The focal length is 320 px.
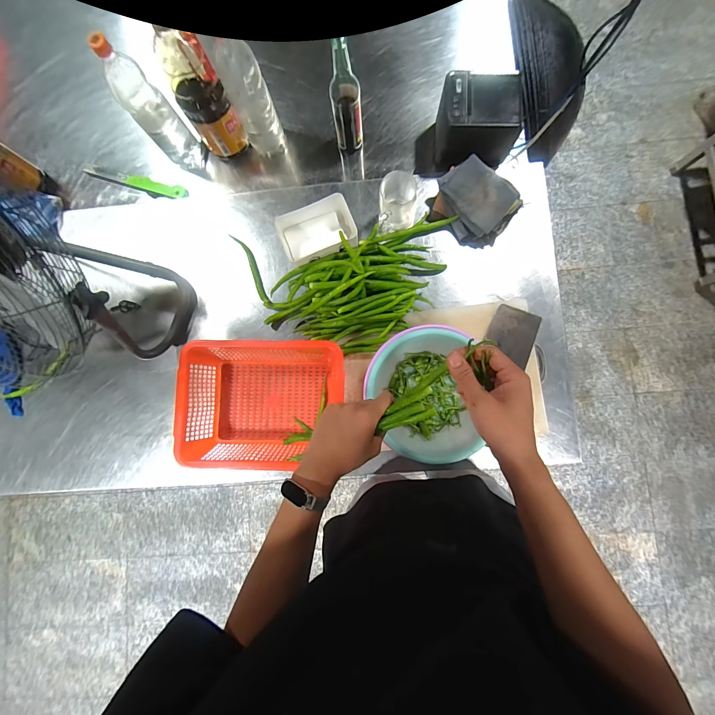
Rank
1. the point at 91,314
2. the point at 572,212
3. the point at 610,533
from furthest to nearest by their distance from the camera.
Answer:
the point at 572,212, the point at 610,533, the point at 91,314

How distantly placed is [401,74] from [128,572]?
223.0 cm

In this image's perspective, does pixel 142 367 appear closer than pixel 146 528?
Yes

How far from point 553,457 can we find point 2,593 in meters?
2.412

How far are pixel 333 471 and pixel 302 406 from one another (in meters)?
0.337

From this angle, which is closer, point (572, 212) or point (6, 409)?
point (6, 409)

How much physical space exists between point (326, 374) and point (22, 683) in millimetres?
2148

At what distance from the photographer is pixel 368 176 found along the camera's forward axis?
82.1 cm

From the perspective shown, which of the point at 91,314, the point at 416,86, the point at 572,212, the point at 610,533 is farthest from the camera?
the point at 572,212

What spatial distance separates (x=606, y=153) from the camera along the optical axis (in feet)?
5.268

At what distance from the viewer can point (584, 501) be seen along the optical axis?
1.431 meters

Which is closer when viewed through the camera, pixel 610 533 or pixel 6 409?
pixel 6 409

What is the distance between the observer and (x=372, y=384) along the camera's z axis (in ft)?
2.072

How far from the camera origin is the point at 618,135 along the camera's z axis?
161.4 cm

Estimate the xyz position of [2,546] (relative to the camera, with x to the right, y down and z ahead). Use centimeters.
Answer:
(-169.0, 89.9, 154.1)

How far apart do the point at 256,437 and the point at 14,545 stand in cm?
174.7

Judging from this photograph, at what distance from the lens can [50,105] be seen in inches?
37.35

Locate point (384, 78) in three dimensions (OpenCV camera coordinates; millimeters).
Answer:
(72, -734, 851)

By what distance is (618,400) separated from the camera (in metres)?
1.469

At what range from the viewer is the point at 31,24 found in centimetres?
97.9

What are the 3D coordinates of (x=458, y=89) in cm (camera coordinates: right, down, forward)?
(21.5, -56.6, 68.4)

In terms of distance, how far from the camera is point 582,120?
1657 mm

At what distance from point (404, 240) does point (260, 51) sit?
678mm
